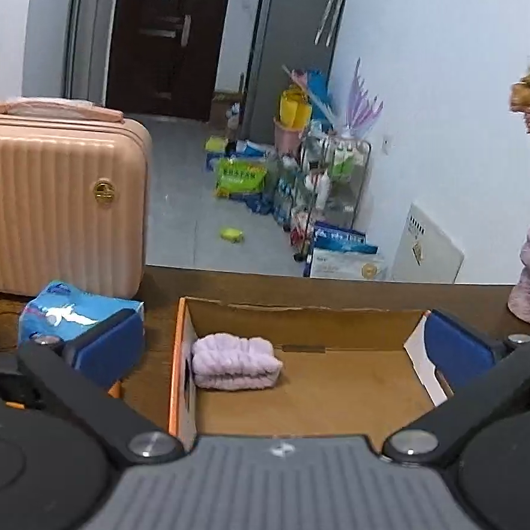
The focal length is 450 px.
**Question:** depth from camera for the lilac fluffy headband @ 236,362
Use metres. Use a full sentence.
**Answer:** The z-distance from the camera to the lilac fluffy headband @ 236,362 is 0.478 m.

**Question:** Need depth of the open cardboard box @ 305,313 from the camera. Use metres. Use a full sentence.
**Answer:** The camera is separated from the open cardboard box @ 305,313 by 0.557 m.

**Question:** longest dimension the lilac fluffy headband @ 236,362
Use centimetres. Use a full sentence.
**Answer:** The overall length of the lilac fluffy headband @ 236,362 works out to 10.0 cm.

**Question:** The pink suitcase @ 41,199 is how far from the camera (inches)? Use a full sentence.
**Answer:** The distance from the camera to the pink suitcase @ 41,199 is 19.3 in.

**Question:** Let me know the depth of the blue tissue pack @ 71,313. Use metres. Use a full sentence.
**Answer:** From where the picture was taken, the blue tissue pack @ 71,313 is about 0.460 m away.

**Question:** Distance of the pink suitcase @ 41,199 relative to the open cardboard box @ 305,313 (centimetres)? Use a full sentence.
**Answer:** A straight line from the open cardboard box @ 305,313 to the pink suitcase @ 41,199 would be 35.9 cm long.

